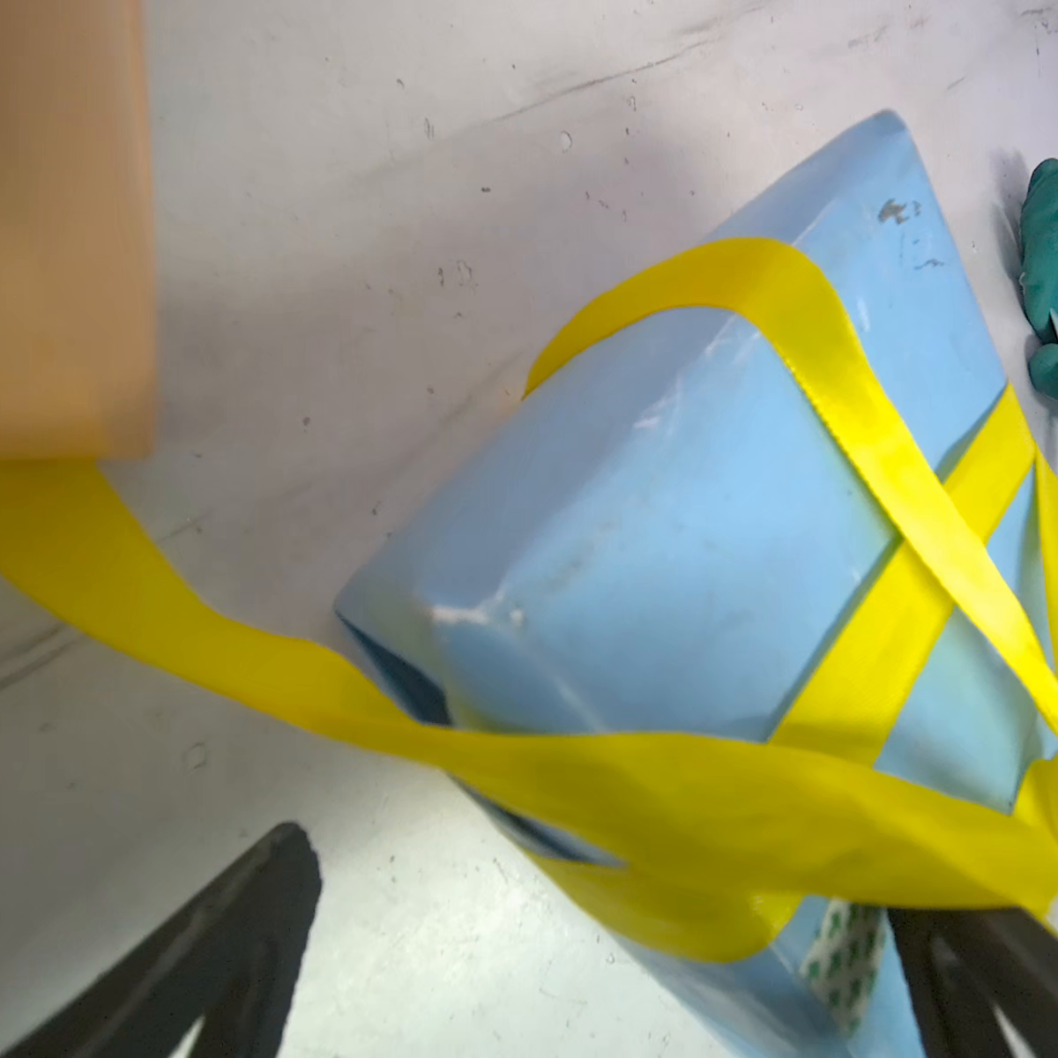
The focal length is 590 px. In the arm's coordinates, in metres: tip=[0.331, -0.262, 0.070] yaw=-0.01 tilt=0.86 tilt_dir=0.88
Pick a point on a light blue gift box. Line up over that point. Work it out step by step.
Light blue gift box: at (630, 575)
Going straight down, the gripper lands at: (473, 787)
Offset right in the image: about -0.015 m (as if seen from straight overhead; perspective puts the point's pixel right of the landing spot)
Offset up in the image: about 0.040 m
Image right, in the arm's axes = (cos(yaw), sin(yaw)) = (cos(-0.01), sin(-0.01)) = (1.000, -0.010)
Image up, in the arm's axes = (-sin(yaw), cos(yaw)) = (0.010, 1.000)
Move = offset right * image right + offset up * image up = -0.015 * (1.000, -0.010) + 0.040 * (0.010, 1.000) = (-0.015, 0.040) m
Target = tip + move = (0.331, -0.262) + (-0.015, 0.040) = (0.316, -0.222) m
Length of the move = sqrt((-0.015)^2 + 0.040^2) = 0.043 m
Already lined up (within 0.02 m)? 0.043 >= 0.02, so no
